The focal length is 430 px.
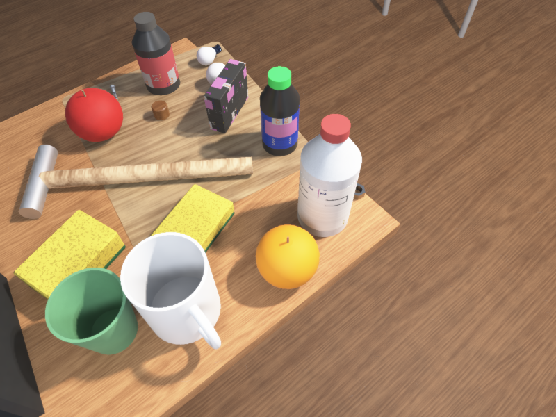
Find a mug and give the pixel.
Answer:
[170,282]

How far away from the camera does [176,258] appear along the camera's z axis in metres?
0.484

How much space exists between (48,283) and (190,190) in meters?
0.199

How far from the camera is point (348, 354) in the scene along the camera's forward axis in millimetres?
1204

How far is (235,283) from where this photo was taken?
0.523 m

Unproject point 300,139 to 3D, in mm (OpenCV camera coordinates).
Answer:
(34, -106, 654)

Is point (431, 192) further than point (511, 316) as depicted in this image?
Yes

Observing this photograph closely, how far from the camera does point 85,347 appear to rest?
42.6 centimetres

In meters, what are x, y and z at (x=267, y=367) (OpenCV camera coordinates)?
(-0.028, 0.440, 1.187)

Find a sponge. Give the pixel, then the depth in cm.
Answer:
(199,216), 54.5 cm

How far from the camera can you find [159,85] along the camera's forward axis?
2.274 ft

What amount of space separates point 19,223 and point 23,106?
4.793 feet

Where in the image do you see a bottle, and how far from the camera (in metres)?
[155, 55], 0.649 metres

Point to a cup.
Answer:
[92, 312]

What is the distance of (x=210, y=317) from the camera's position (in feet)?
1.546

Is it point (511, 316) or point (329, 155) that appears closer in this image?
point (329, 155)

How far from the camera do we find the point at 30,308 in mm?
507

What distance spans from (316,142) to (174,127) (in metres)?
0.299

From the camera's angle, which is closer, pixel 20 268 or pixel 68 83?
pixel 20 268

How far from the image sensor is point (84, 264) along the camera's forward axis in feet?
1.630

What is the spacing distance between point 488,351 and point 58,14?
2369 millimetres
